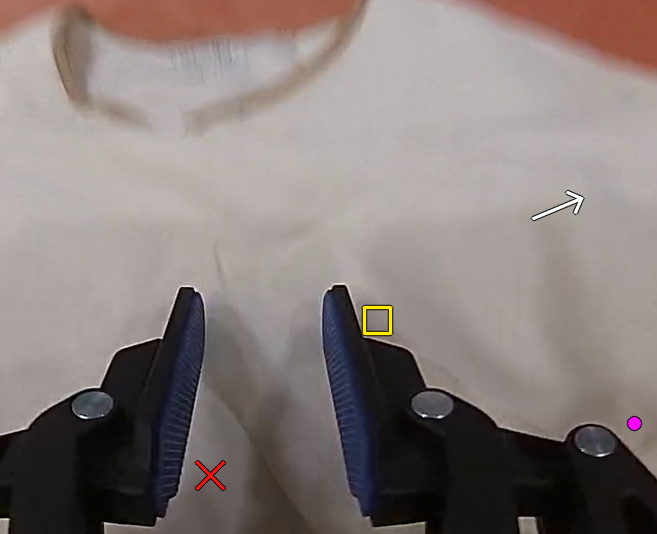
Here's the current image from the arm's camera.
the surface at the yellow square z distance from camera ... 150 millimeters.
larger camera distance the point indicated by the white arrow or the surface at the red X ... The point indicated by the white arrow.
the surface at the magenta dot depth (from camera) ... 127 millimeters.
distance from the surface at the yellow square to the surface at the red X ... 61 millimeters.
